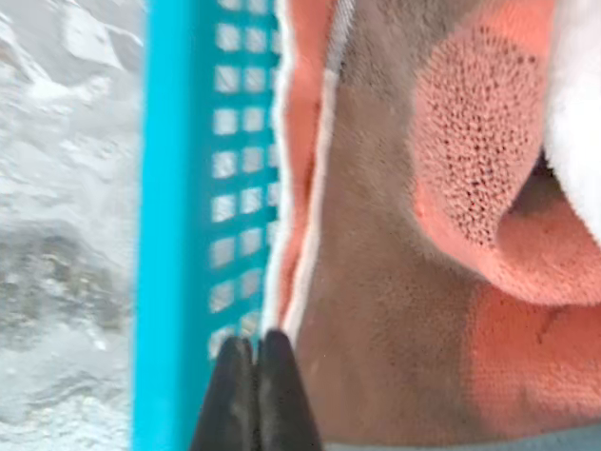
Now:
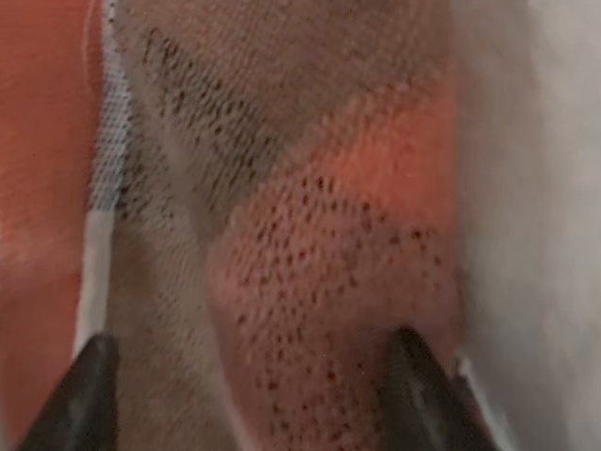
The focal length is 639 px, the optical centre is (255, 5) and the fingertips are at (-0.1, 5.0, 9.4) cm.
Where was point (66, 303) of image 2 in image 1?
[314, 118]
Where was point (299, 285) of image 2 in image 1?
[466, 85]
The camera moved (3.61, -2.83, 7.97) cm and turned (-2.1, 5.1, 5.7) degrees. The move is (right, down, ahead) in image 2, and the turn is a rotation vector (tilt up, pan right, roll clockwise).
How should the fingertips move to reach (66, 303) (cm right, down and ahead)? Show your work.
In image 1: (314, 118)
Lens distortion: small
With the camera's turn undone = (314, 118) rotated by (2.1, -5.1, -5.7) degrees = (267, 90)
Shift in y = 90 - 303 = -213 px
Pixels from centre = 90 - 5 = 85 px
Depth = (focal length * move down - pixels from centre * move ahead) / shift = (639 * (-2.83) - 85 * 7.97) / (-213) = (-1808.37 - 677.45) / (-213) = -2485.82 / (-213) = 11.7 cm
Right of the camera ~ -3.5 cm
Down from the camera ~ 5.1 cm
Offset = (right, down, depth) - fingertips = (-3.5, 5.1, 11.7) - (-0.1, 5.0, 9.4) = (-3.4, 0.1, 2.3) cm
Between the fingers? no
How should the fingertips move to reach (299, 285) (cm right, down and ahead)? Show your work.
In image 1: (466, 85)
Lens distortion: small
With the camera's turn undone = (466, 85) rotated by (2.1, -5.1, -5.7) degrees = (410, 42)
Shift in y = 42 - 285 = -243 px
Pixels from centre = 42 - 5 = 37 px
Depth = (focal length * move down - pixels from centre * move ahead) / shift = (639 * (-2.83) - 37 * 7.97) / (-243) = (-1808.37 - 294.89) / (-243) = -2103.26 / (-243) = 8.7 cm
Right of the camera ~ 0.6 cm
Down from the camera ~ 3.6 cm
Offset = (right, down, depth) - fingertips = (0.6, 3.6, 8.7) - (-0.1, 5.0, 9.4) = (0.7, -1.4, -0.7) cm
Between the fingers? maybe
